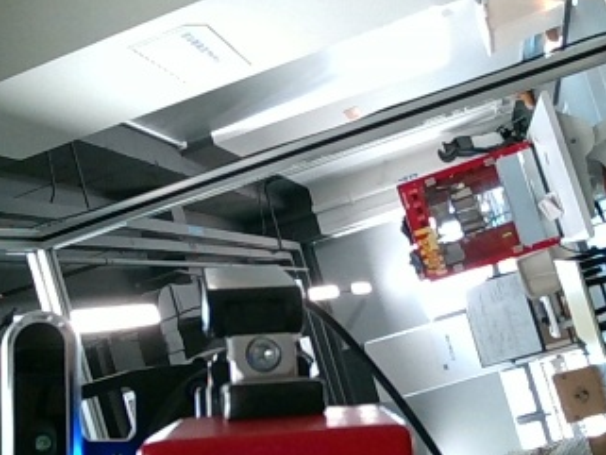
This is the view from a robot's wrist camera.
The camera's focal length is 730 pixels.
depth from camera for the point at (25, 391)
About 24.3cm.
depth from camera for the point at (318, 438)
About 13.5cm.
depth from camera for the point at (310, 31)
About 340.7cm.
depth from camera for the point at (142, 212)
About 152.4cm.
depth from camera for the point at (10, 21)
About 312.4cm.
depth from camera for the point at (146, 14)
About 297.2cm.
